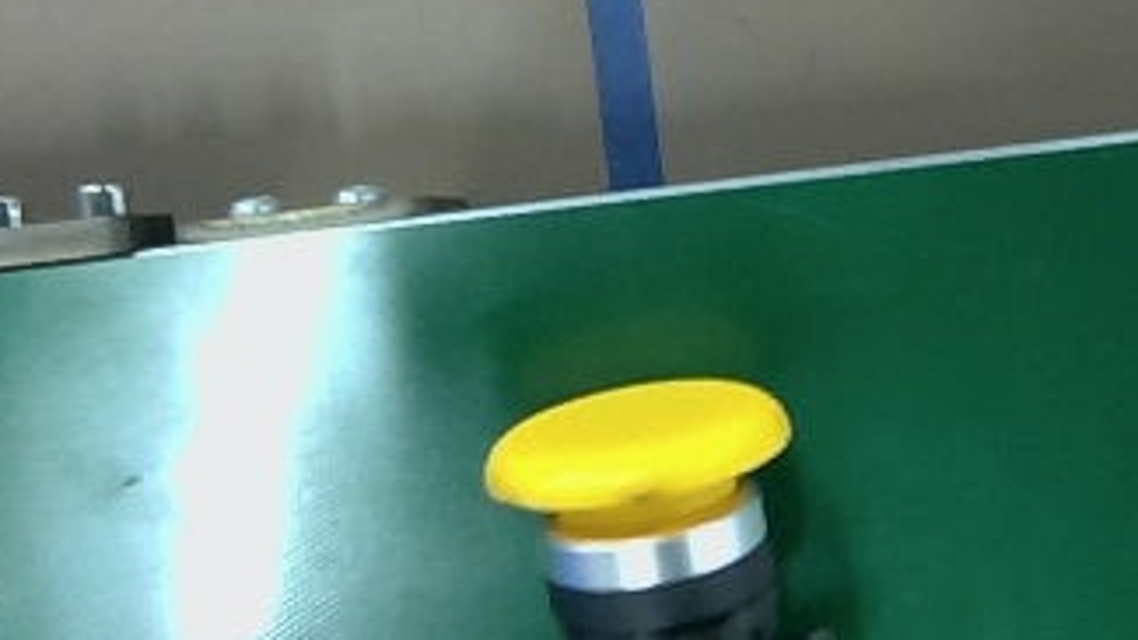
In real life, the yellow button located at (635, 459) is about 4.1 centimetres long.
The yellow button located at (635, 459) appears at a camera distance of 21.2 centimetres.
Width-wise, the yellow button located at (635, 459) comes in at 2.0 centimetres.
